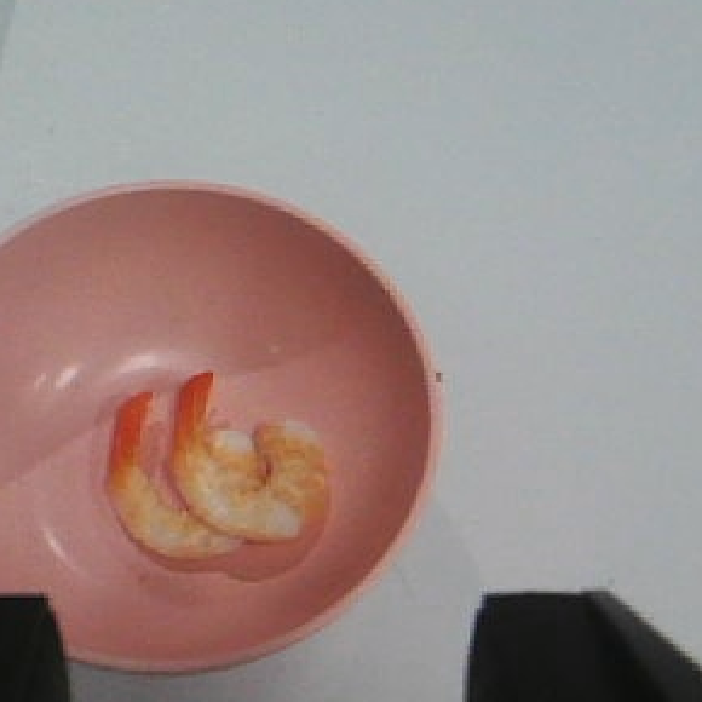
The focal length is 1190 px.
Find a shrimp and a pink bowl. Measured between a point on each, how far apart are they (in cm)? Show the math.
Shrimp: pixel (168, 531), depth: about 33.1 cm
Pink bowl: pixel (131, 289), depth: about 34.8 cm
Gap across the image: about 6.9 cm
Depth gap = 34.8 - 33.1 = 1.7 cm
Total distance = sqrt(gap across the image^2 + depth gap^2) = sqrt(6.9^2 + 1.7^2) = 7.1 cm
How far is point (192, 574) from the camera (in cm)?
33.0
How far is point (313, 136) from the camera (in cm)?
41.2
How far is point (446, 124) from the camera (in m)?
0.415
